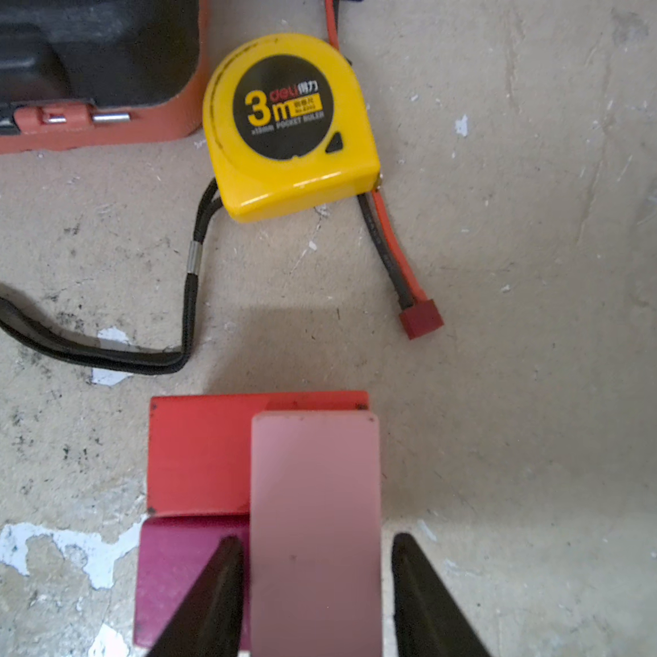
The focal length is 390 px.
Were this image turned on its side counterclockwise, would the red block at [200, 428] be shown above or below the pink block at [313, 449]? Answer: below
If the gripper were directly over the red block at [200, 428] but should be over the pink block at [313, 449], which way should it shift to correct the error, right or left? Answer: right
